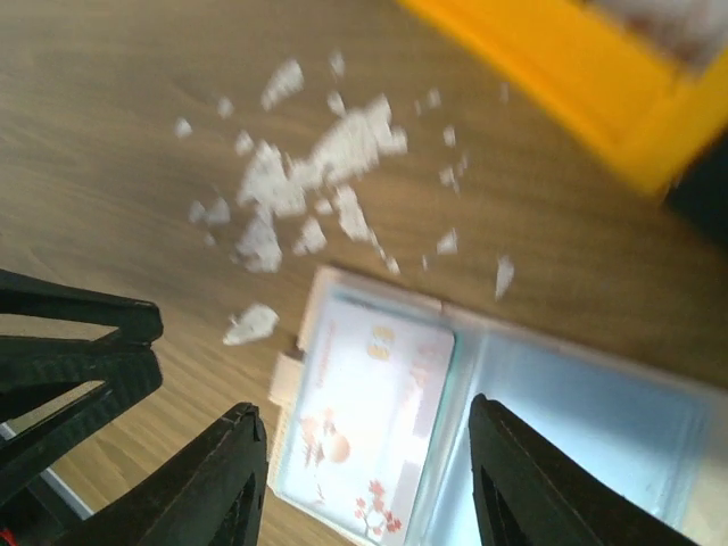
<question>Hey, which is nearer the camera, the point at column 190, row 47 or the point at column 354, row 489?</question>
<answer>point at column 354, row 489</answer>
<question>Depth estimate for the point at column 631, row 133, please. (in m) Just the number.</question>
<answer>0.111</answer>
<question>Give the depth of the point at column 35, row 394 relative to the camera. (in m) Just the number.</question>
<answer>0.163</answer>
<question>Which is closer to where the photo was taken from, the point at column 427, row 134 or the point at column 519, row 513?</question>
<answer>point at column 519, row 513</answer>
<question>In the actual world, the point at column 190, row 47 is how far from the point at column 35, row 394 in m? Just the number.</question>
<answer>0.200</answer>
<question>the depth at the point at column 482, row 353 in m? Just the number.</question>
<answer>0.163</answer>
